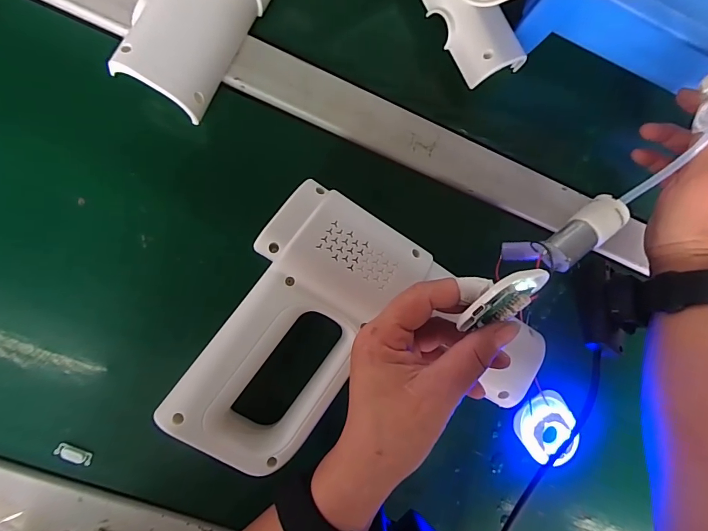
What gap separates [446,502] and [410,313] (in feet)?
0.651

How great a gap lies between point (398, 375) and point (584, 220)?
175mm

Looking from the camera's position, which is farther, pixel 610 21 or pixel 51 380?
pixel 610 21

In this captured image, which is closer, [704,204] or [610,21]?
[704,204]

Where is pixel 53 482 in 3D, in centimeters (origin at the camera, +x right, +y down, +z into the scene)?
(-20.7, 14.9, 27.4)

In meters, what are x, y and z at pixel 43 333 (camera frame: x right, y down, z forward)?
(-0.222, 0.049, 0.285)

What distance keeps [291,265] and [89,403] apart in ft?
0.588

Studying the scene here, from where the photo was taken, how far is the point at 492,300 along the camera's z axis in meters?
0.205

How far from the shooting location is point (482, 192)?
1.109 ft

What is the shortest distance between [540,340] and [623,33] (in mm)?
249

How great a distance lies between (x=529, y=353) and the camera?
0.283 metres

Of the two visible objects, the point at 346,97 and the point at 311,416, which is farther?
the point at 346,97

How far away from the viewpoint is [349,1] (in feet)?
1.129

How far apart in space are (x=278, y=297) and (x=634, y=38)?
337mm

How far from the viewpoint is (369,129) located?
1.058ft

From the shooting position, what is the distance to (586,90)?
369 millimetres

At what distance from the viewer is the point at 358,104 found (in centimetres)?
31.9

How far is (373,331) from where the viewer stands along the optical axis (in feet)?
0.714

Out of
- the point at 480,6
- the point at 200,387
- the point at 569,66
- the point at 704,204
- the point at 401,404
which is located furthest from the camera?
the point at 569,66

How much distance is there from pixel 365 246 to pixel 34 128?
339mm

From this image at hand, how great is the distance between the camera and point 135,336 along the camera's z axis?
1.024 feet

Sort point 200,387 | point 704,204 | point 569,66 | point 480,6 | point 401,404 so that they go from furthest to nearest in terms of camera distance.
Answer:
point 569,66 → point 480,6 → point 704,204 → point 200,387 → point 401,404

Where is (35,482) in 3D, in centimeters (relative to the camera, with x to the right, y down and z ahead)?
(-21.8, 14.9, 27.3)
